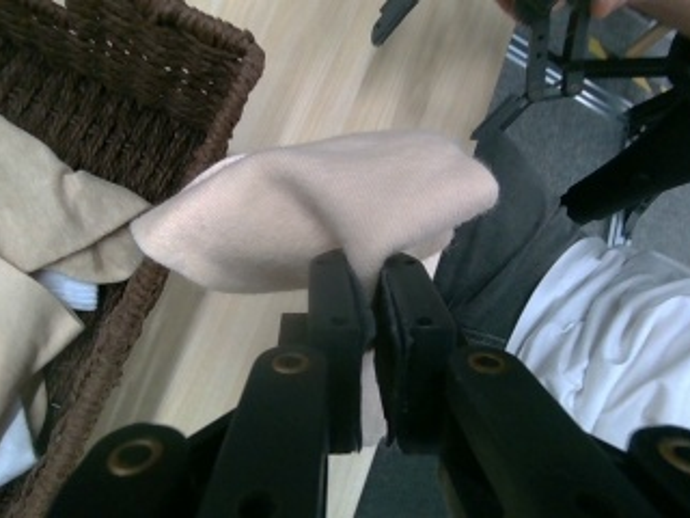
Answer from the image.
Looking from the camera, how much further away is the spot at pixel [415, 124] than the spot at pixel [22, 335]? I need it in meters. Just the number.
0.148
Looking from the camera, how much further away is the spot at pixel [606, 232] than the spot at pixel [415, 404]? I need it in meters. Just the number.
1.171
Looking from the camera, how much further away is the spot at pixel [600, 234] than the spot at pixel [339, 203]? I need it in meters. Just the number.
1.133
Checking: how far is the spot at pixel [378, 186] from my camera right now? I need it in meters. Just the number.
0.120
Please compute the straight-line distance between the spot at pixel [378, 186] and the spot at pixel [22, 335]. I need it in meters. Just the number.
0.208
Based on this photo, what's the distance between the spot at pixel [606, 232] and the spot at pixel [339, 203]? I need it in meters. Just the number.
1.326
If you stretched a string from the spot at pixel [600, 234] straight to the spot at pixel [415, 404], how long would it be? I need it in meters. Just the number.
1.339
